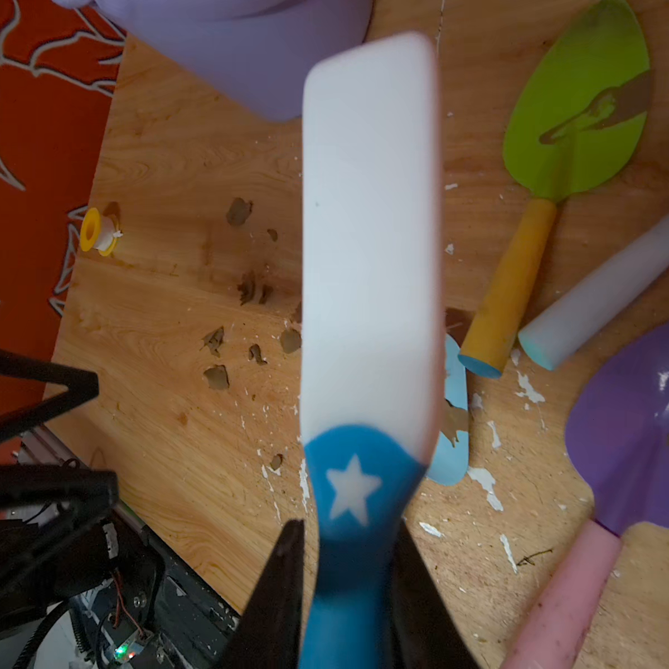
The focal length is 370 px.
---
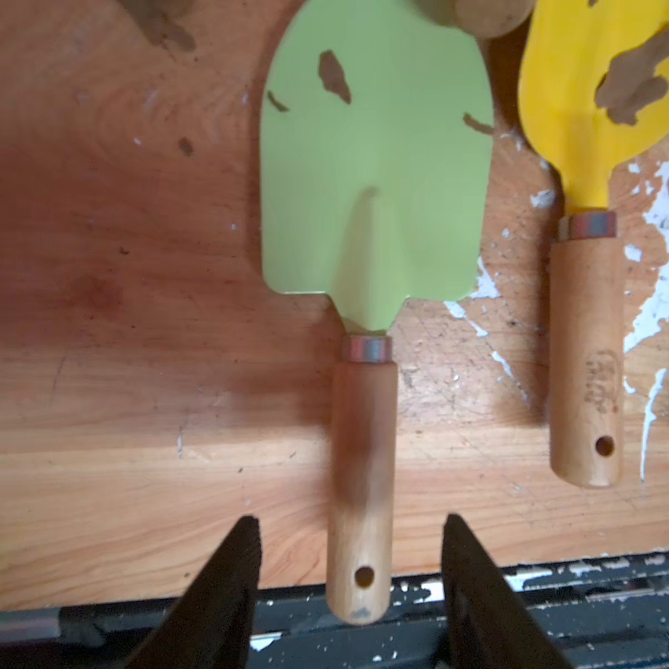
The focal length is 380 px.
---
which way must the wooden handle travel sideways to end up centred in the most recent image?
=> left
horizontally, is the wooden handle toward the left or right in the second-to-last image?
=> right
